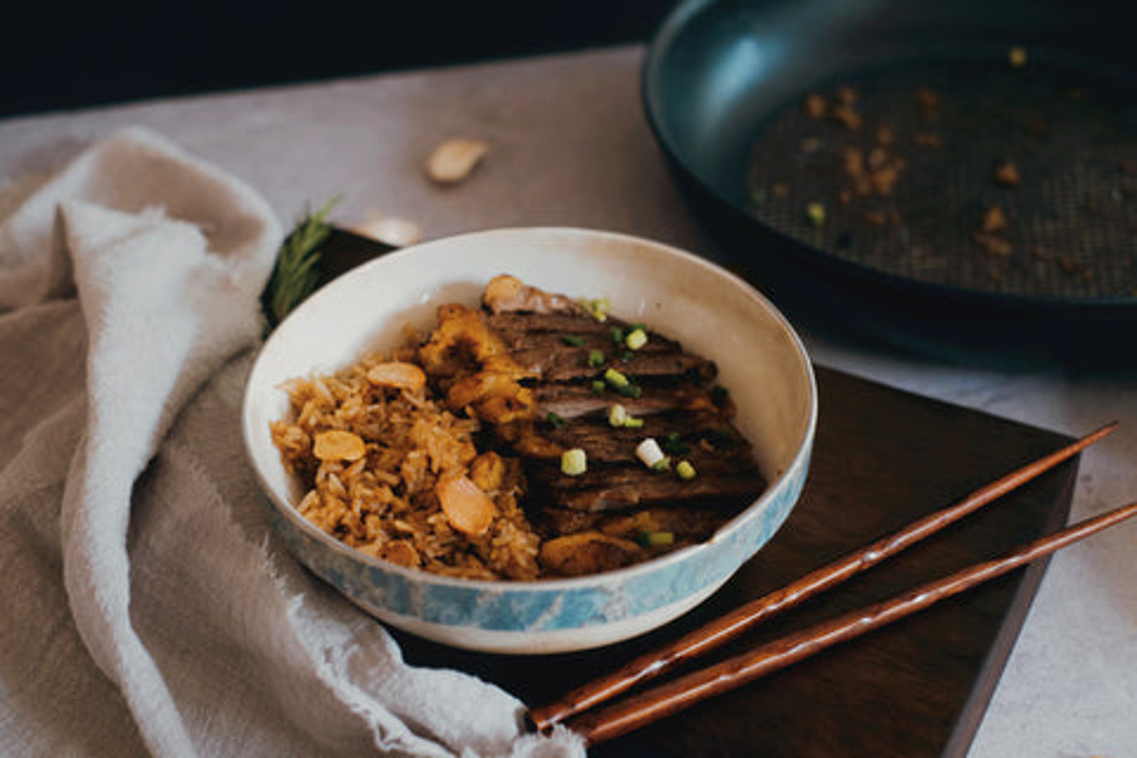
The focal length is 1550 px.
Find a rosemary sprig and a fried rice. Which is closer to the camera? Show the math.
Rosemary sprig: pixel (297, 266), depth ≈ 58.2 cm
Fried rice: pixel (403, 474), depth ≈ 45.8 cm
Compare the depths: 45.8 < 58.2
Closer: fried rice
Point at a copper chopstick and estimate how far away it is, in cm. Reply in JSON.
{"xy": [794, 593], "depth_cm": 45.5}
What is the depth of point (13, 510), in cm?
48.7
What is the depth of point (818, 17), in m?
0.764
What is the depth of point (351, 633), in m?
0.448
